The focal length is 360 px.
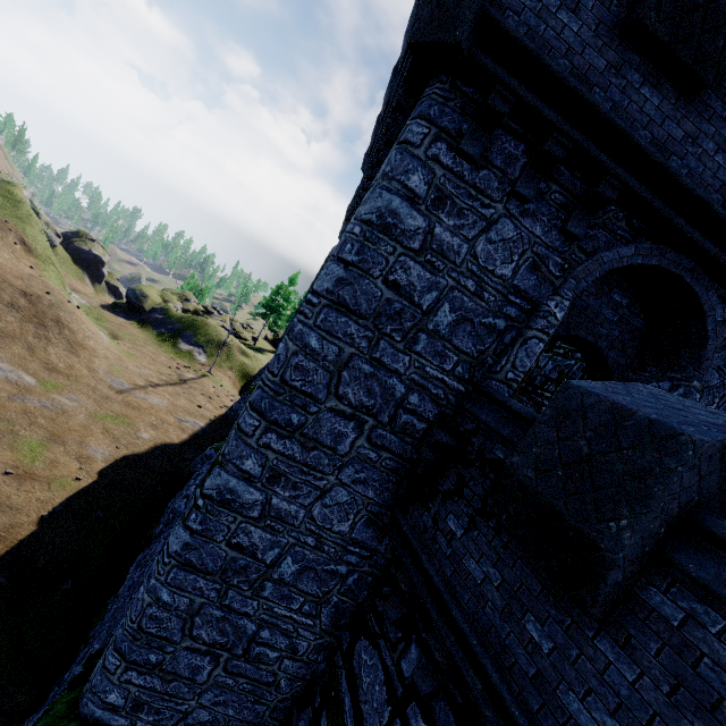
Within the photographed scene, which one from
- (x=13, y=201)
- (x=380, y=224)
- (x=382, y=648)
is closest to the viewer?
(x=380, y=224)

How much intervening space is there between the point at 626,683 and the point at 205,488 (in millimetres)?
5566

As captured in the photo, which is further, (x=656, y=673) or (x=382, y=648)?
(x=382, y=648)

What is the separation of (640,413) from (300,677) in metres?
7.31

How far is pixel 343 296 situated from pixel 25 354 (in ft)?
68.2

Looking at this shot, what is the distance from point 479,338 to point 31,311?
2483cm

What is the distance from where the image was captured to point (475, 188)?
531cm

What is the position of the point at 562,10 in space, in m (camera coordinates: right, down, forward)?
(2.49, -4.41, 4.54)

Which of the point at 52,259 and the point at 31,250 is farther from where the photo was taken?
the point at 52,259

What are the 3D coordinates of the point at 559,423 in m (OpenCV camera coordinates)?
(2.09, 0.65, 3.86)

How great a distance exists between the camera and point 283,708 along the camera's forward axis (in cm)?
678

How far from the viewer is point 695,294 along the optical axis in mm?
6000

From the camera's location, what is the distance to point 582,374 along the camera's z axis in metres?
10.8

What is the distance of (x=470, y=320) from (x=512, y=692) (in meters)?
4.47

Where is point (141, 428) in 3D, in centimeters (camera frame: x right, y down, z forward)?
(-1111, 327, 1819)

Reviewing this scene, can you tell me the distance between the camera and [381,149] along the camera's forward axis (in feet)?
25.4

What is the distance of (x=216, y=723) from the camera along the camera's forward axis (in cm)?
667

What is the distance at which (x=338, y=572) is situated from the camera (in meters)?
6.33

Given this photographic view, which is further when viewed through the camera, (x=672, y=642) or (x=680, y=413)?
(x=680, y=413)

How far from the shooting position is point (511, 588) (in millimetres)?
4055

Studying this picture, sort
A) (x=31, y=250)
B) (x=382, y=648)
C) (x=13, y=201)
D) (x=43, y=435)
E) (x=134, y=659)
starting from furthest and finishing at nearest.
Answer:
1. (x=13, y=201)
2. (x=31, y=250)
3. (x=43, y=435)
4. (x=134, y=659)
5. (x=382, y=648)

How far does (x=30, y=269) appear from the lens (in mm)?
24234

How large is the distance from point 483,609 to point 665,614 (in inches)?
71.2
